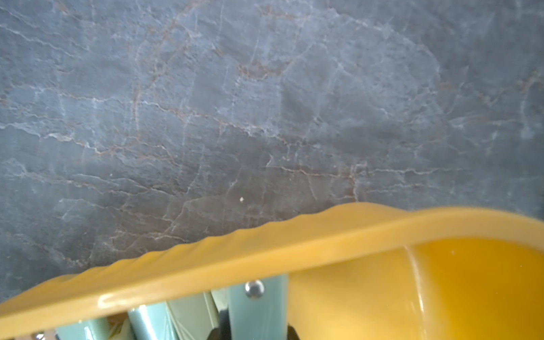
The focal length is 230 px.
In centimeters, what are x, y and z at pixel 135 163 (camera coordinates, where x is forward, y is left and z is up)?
(11.4, 7.1, 0.3)

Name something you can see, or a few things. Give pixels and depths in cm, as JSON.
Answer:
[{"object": "light teal fruit knife", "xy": [259, 317], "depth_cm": 7.3}]

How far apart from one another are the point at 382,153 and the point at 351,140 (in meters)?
0.017

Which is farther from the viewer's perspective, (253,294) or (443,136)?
(443,136)

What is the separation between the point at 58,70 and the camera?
0.109m

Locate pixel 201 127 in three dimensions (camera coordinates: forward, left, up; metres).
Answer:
(0.114, 0.036, 0.020)

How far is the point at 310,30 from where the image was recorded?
0.114 m

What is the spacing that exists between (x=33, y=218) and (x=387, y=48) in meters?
0.201

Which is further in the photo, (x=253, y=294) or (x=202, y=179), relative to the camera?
(x=202, y=179)

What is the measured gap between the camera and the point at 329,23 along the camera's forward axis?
0.114m

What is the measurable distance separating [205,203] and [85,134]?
0.070 meters

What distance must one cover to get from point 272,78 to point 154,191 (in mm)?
80

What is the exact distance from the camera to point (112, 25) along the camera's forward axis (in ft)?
0.357

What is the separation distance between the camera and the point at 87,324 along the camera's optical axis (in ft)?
0.315

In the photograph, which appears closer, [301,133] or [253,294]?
[253,294]

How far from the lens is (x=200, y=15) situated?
111 mm

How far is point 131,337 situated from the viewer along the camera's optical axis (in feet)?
0.337

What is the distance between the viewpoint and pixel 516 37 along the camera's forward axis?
0.389 ft
